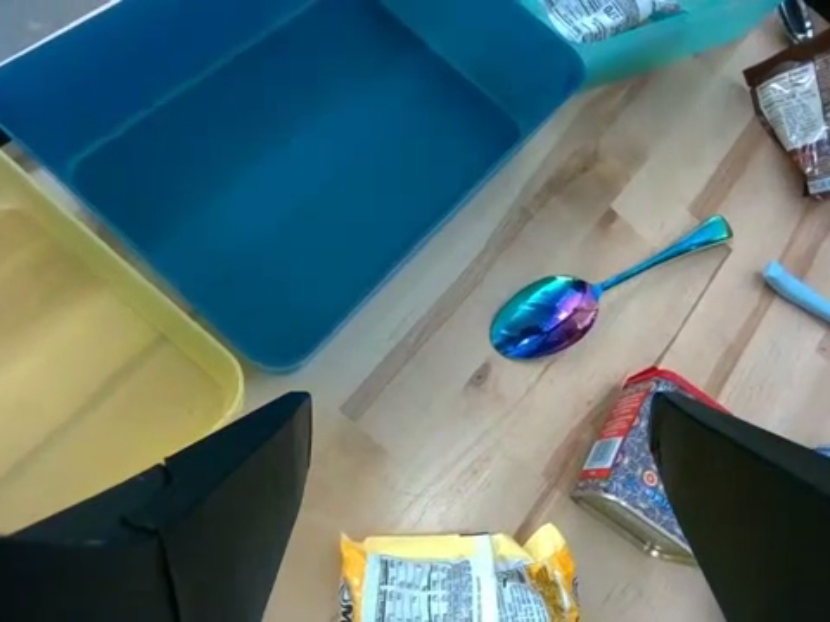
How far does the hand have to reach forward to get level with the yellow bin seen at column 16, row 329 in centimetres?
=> Moving straight along its axis, the tool tip reaches the level of the yellow bin seen at column 16, row 329 after 15.5 centimeters.
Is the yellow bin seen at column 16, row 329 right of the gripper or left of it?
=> To center on the yellow bin seen at column 16, row 329, the arm must translate left.
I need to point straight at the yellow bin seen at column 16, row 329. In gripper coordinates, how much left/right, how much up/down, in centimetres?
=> To line the gripper up with the yellow bin seen at column 16, row 329 in its own frame, it should move 21.4 centimeters left and 4.3 centimeters down.
